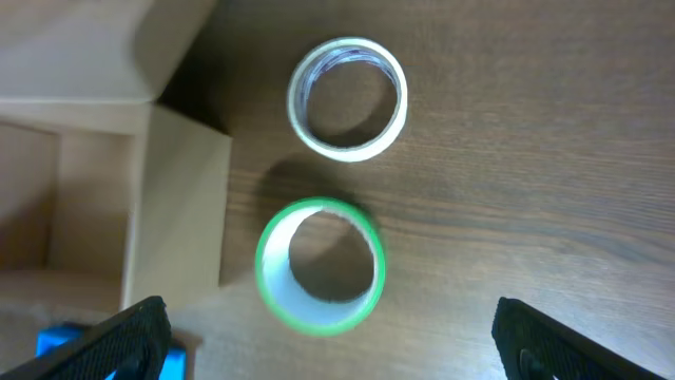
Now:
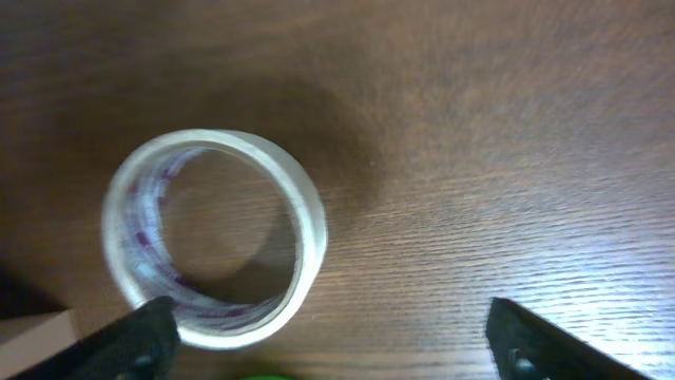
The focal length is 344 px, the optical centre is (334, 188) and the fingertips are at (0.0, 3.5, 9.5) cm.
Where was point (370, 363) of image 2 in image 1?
[410, 203]
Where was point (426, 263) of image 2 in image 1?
[459, 146]
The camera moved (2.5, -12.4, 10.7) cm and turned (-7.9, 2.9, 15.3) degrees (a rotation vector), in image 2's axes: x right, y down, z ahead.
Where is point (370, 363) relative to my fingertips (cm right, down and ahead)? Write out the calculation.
In image 1: (410, 203)
Lens distortion: small
Without the rotation = (410, 203) rotated by (7.9, -2.9, -15.3) degrees = (388, 138)
Disparity in y = 138 - 363 = -225 px
Pixels from centre = 138 - 188 = -50 px
Depth = (focal length * move down - pixels from centre * move ahead) / disparity = (344 * (-12.4) - (-50) * 10.7) / (-225) = (-4265.6 - (-535)) / (-225) = -3730.6 / (-225) = 16.6 cm
Right of the camera = (x - centre x) * depth / focal length = (370 - 334) * 16.6 / 344 = 1.7 cm
Down from the camera = (y - centre y) * depth / focal length = (363 - 188) * 16.6 / 344 = 8.4 cm
From the fingertips = (right, down, depth) - fingertips = (1.7, 8.4, 16.6) - (0.0, 3.5, 9.5) = (1.7, 4.9, 7.1) cm
Would closing now pinch that exact spot? no
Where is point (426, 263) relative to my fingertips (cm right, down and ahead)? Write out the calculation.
In image 1: (459, 146)
Lens distortion: small
Without the rotation = (459, 146) rotated by (7.9, -2.9, -15.3) degrees = (422, 68)
Disparity in y = 68 - 263 = -195 px
Pixels from centre = 68 - 188 = -120 px
Depth = (focal length * move down - pixels from centre * move ahead) / disparity = (344 * (-12.4) - (-120) * 10.7) / (-195) = (-4265.6 - (-1284)) / (-195) = -2981.6 / (-195) = 15.3 cm
Right of the camera = (x - centre x) * depth / focal length = (426 - 334) * 15.3 / 344 = 4.1 cm
Down from the camera = (y - centre y) * depth / focal length = (263 - 188) * 15.3 / 344 = 3.3 cm
From the fingertips = (right, down, depth) - fingertips = (4.1, 3.3, 15.3) - (0.0, 3.5, 9.5) = (4.1, -0.2, 5.8) cm
Would closing now pinch that exact spot? no
